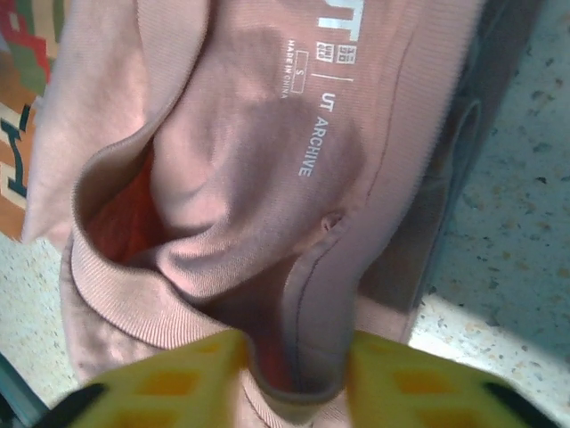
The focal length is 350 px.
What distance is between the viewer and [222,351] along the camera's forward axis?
0.076 m

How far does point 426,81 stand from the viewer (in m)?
0.079

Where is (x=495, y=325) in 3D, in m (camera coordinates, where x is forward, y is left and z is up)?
(0.099, -0.060, -0.031)

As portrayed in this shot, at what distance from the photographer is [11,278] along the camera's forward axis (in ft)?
0.953

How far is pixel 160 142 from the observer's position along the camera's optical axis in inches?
4.32

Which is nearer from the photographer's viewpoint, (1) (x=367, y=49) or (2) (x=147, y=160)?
(1) (x=367, y=49)

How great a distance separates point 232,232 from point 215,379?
0.043 m

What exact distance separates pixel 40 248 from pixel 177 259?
21.1cm

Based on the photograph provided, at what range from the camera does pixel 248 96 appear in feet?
0.324

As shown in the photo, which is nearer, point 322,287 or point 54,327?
point 322,287

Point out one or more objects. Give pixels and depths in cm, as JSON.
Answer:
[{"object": "ribbed collar", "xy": [116, 294], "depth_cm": 10.2}]

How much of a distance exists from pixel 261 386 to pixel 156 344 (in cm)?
3.9

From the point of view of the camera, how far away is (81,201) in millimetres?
100

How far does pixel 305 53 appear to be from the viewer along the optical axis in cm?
9.5

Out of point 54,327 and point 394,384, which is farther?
point 54,327

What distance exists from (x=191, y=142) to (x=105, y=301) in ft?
0.178

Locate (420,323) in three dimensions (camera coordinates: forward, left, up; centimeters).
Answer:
(11.1, -4.3, -3.4)

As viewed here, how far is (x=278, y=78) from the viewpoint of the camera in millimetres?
97
